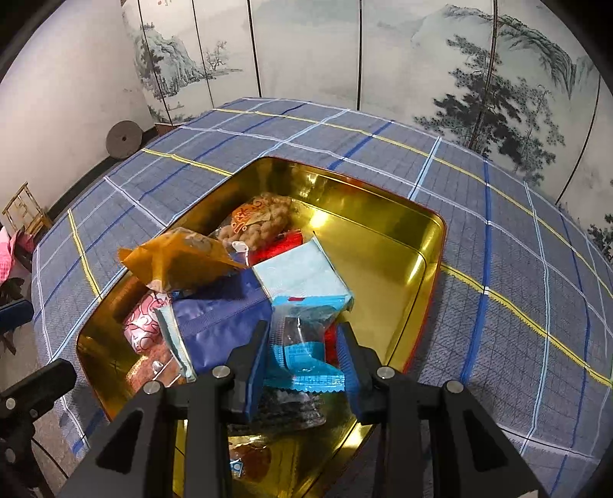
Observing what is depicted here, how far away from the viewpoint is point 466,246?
19.7 cm

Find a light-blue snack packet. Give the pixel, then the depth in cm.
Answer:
(307,356), 9.7 cm

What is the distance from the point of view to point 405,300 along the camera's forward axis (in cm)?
16.8

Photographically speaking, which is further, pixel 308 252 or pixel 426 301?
pixel 308 252

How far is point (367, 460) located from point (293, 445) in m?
0.05

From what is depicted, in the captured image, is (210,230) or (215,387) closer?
(215,387)

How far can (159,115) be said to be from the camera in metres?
1.45

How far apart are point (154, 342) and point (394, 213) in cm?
20.7

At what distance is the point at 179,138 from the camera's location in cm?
39.6

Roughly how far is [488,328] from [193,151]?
46.8 centimetres

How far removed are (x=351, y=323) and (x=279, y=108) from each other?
502 millimetres

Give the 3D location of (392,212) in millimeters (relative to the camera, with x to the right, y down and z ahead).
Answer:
(73, -43, 178)

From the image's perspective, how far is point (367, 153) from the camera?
11.99 inches

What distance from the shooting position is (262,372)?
0.282ft

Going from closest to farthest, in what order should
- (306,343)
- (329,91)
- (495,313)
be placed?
1. (306,343)
2. (495,313)
3. (329,91)

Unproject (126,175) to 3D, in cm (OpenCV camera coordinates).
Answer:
(-33.3, -17.0, 33.2)

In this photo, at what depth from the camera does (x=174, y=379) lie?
121mm

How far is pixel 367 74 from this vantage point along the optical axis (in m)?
0.68
